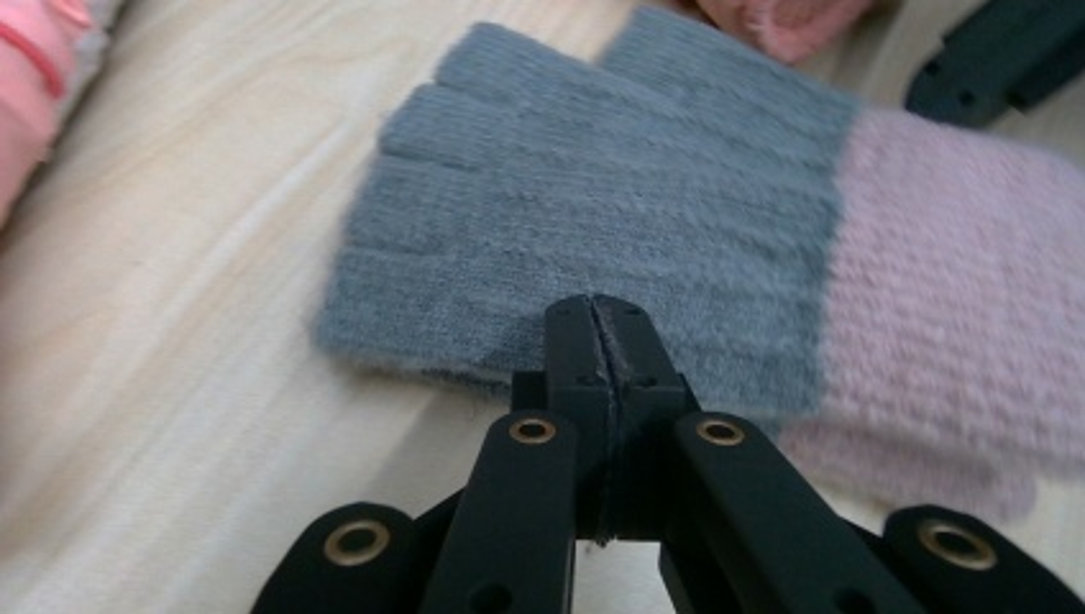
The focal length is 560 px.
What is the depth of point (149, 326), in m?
0.121
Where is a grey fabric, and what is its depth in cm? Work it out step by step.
Location: (564, 185)
Opposite edges: (367, 180), (829, 241)
Apparent span = √((829 - 367)² + (241 - 180)²) = 466 px
True span ≈ 10.5 cm
Distance = focal length · true span / apparent span = 560 · 10.5 / 466 = 12.6 cm
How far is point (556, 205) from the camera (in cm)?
12.5
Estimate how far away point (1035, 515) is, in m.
0.120
